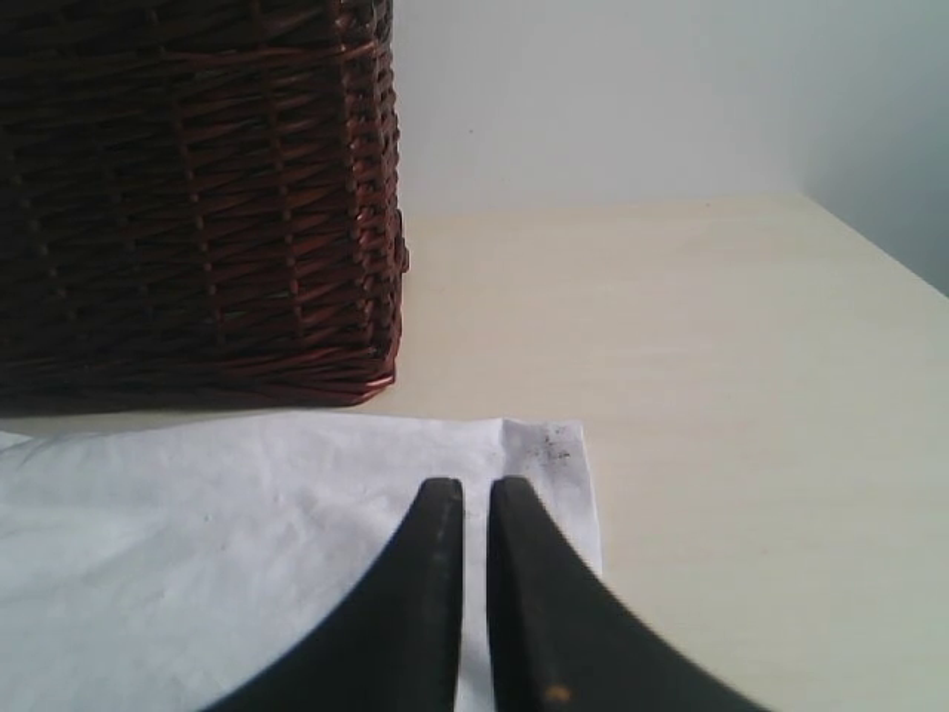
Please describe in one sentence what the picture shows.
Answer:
The picture shows a dark brown wicker basket and a white cloth on a light wooden surface, with the dark fingers of a gripper in the foreground.
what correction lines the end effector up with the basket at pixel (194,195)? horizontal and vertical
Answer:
13.9 cm to the left / 0.4 cm up
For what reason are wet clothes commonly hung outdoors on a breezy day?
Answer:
Moving air carries moisture away from the fabric, which helps the clothes to dry more quickly.
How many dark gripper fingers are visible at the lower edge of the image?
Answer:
There are two dark gripper fingers visible.
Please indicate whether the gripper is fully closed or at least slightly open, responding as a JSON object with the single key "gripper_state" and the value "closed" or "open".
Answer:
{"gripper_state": "open"}
